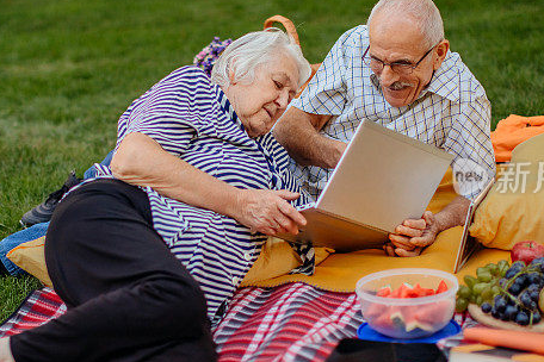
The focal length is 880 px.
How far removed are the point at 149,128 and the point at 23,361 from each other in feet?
3.25

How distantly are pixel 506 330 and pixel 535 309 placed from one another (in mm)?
362

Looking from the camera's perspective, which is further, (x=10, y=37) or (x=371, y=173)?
(x=10, y=37)

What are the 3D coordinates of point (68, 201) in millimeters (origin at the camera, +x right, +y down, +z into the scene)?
(-753, 77, 3219)

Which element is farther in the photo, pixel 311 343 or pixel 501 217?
pixel 501 217

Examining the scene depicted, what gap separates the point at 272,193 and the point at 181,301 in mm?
611

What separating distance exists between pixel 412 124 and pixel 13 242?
1859 millimetres

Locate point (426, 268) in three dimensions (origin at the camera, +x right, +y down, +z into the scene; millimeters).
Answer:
(607, 345, 3474)

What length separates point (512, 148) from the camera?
4607mm

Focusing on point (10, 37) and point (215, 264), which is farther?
point (10, 37)

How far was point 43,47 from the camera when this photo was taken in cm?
858

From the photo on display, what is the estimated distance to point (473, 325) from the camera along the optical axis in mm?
3091

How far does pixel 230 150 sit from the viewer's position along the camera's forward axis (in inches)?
136

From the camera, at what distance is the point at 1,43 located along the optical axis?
8.79 meters

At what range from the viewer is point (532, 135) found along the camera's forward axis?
182 inches

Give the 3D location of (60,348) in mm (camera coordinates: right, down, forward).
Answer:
(-658, 521, 2701)

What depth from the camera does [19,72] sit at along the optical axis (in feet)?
25.8

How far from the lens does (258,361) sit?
2.89 m

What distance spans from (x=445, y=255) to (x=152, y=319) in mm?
1471

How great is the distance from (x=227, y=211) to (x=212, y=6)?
6.51m

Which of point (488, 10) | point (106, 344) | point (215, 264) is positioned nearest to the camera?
point (106, 344)

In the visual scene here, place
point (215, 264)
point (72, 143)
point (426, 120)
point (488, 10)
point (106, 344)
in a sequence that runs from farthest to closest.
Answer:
1. point (488, 10)
2. point (72, 143)
3. point (426, 120)
4. point (215, 264)
5. point (106, 344)

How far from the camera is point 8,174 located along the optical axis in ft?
17.9
